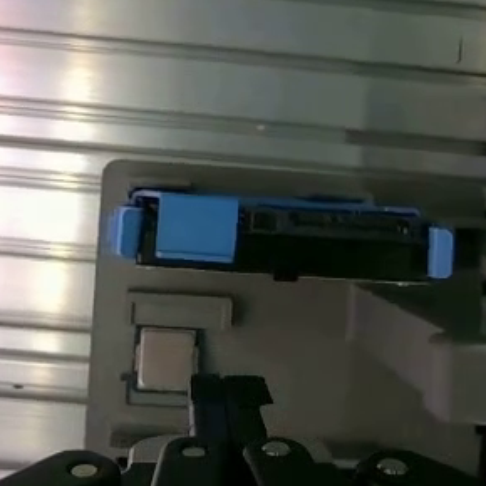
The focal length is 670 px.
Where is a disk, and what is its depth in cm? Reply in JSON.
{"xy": [277, 237], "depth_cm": 22.4}
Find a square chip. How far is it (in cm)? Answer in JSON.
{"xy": [165, 359], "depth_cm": 35.7}
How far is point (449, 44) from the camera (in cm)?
38.7
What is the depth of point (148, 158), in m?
0.380
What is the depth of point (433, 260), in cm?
21.6
